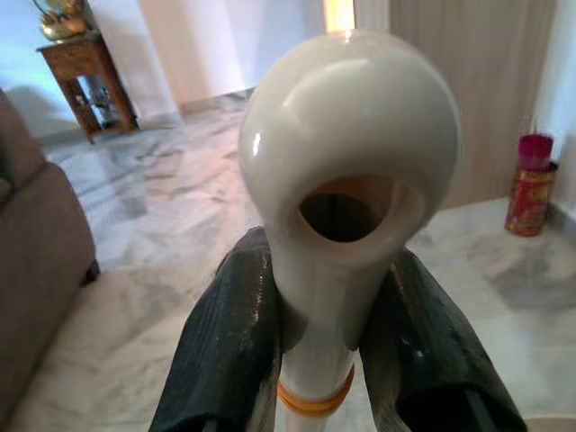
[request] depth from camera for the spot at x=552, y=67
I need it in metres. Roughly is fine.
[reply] 1.04 m.
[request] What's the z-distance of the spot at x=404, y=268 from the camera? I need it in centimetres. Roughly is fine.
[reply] 7 cm.
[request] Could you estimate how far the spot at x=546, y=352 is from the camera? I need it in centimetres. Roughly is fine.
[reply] 87 cm.
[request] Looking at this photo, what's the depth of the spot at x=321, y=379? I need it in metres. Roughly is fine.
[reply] 0.09 m.
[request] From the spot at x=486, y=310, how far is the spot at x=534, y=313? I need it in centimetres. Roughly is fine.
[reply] 11 cm.
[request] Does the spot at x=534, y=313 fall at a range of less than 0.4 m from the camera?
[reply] No.
